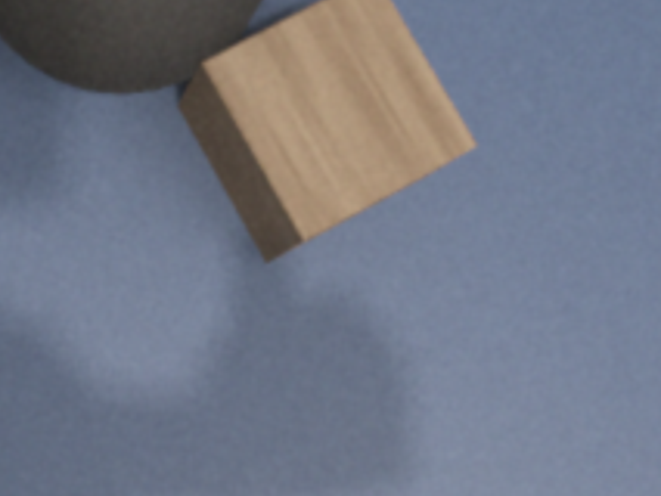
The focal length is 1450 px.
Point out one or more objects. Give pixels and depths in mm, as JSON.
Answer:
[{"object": "block", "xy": [321, 116], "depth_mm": 304}]

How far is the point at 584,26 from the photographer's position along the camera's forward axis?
0.37m

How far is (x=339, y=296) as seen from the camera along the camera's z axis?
344 millimetres

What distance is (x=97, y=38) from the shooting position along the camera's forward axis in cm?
28.6

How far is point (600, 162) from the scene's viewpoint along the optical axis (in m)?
0.36
